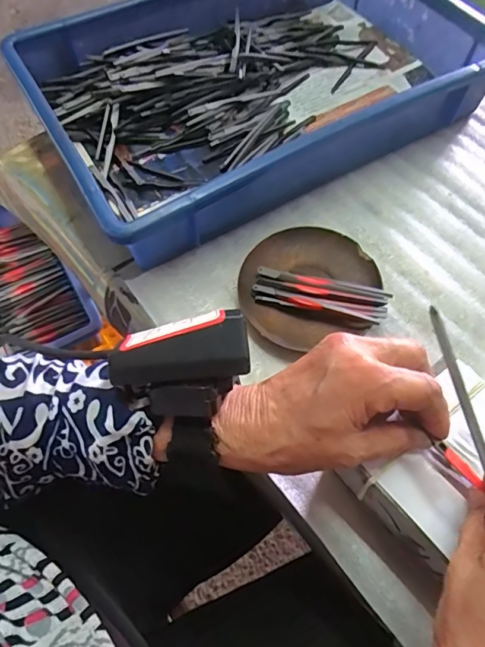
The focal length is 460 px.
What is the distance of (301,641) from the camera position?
321mm

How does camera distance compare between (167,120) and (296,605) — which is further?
(167,120)

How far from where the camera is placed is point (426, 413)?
24.4 centimetres

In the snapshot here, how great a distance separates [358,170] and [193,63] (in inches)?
8.16

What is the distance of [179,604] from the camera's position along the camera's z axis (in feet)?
1.339

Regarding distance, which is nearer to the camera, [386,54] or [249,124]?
[249,124]

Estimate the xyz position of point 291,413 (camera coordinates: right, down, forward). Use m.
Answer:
(0.025, 0.045, 0.233)

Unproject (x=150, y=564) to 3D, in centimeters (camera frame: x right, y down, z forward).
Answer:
(-7.7, 20.2, 39.5)

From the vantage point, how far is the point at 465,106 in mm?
457

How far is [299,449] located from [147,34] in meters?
0.461

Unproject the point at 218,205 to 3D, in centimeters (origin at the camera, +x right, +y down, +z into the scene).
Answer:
(-1.9, -9.4, 36.0)

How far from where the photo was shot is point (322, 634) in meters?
0.320

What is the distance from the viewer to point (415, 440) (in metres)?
0.258

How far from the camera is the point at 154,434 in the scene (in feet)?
0.788

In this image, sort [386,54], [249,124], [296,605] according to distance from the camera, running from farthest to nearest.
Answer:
[386,54], [249,124], [296,605]

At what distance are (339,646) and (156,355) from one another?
0.242 meters

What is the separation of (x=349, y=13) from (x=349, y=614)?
25.47 inches

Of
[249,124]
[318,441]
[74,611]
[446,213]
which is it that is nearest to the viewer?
[318,441]

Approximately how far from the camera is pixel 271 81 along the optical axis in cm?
49.0

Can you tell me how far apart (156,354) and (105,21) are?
1.324ft

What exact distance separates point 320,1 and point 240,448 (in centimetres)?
60.0

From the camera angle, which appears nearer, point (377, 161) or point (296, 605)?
point (296, 605)

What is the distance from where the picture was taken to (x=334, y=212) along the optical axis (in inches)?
16.73
